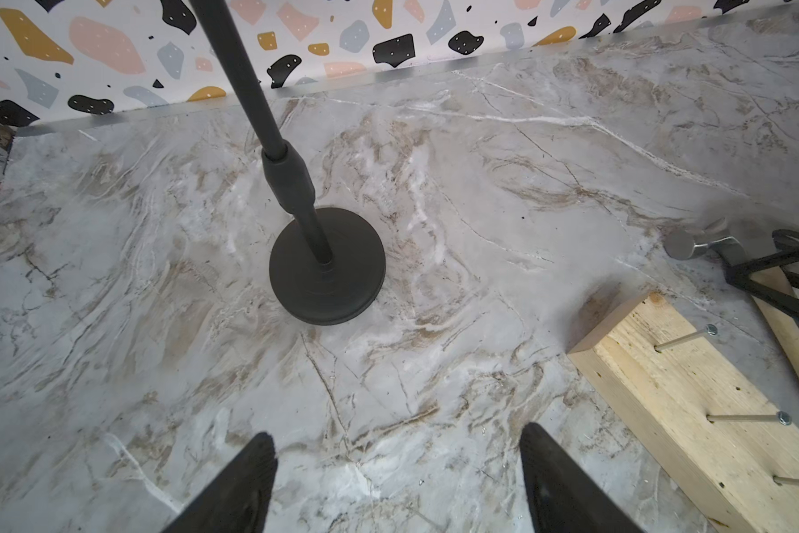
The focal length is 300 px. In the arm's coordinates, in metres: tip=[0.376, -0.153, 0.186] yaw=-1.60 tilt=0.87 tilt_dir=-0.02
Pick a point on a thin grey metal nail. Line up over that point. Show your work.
Thin grey metal nail: at (709, 330)
Going straight down, the gripper lands at: (387, 425)
Offset right in the image: about 0.204 m
Offset up in the image: about 0.054 m
Image right, in the arm's axes = (cos(yaw), sin(yaw)) = (cos(-1.60), sin(-1.60)) = (-0.029, -1.000)
Image up, in the arm's axes = (-sin(yaw), cos(yaw)) = (1.000, -0.029)
Move = offset right * image right + offset up * image up = 0.204 * (-0.029, -1.000) + 0.054 * (1.000, -0.029) = (0.048, -0.206) m
Goal = tip + move = (0.376, -0.153) + (0.048, -0.206) = (0.424, -0.359) m
Length of the move = sqrt(0.048^2 + (-0.206)^2) = 0.212 m
Lined up before the move (within 0.02 m)? 0.212 >= 0.02, so no
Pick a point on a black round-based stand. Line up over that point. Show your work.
Black round-based stand: at (324, 293)
Going straight down, the gripper lands at: (387, 425)
Offset right in the image: about -0.057 m
Offset up in the image: about 0.103 m
Image right, in the arm's axes = (cos(yaw), sin(yaw)) = (cos(-1.60), sin(-1.60)) = (-0.029, -1.000)
Image up, in the arm's axes = (-sin(yaw), cos(yaw)) = (1.000, -0.029)
Move = offset right * image right + offset up * image up = -0.057 * (-0.029, -1.000) + 0.103 * (1.000, -0.029) = (0.105, 0.054) m
Goal = tip + move = (0.376, -0.153) + (0.105, 0.054) = (0.481, -0.099) m
Length of the move = sqrt(0.105^2 + 0.054^2) = 0.118 m
Lined up before the move (within 0.02 m)? 0.118 >= 0.02, so no
